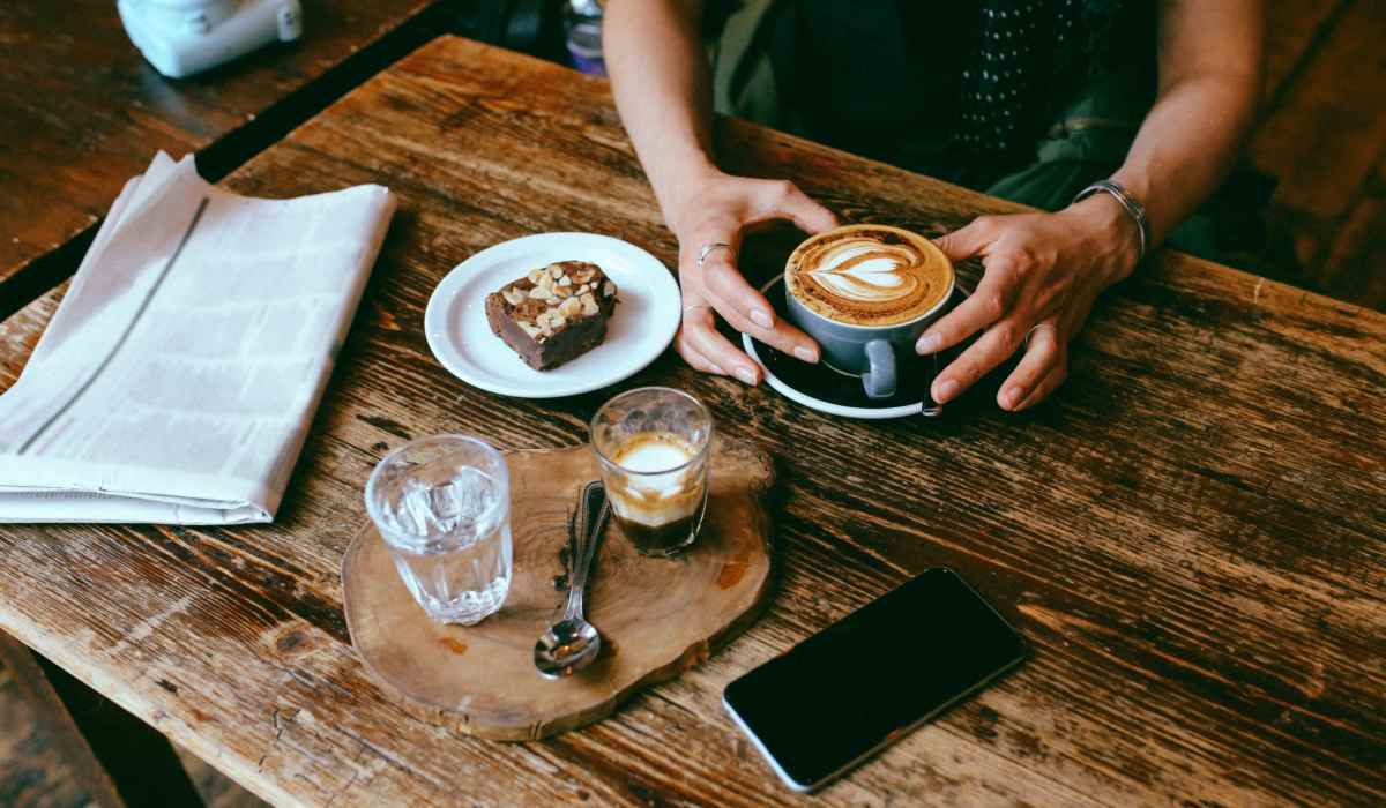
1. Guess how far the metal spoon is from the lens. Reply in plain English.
From the lens, the metal spoon is about 61.2 cm away.
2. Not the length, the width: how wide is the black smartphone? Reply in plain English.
The span of the black smartphone from edge to edge is 6.1 cm.
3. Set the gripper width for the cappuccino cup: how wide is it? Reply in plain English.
Measured across, the cappuccino cup comes to 9.7 cm.
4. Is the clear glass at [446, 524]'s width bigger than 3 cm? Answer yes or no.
yes
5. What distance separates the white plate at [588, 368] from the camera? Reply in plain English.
The white plate at [588, 368] is at a depth of 75.4 cm.
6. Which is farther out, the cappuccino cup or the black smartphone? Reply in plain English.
Of the two, the cappuccino cup and the black smartphone, the farther is the cappuccino cup.
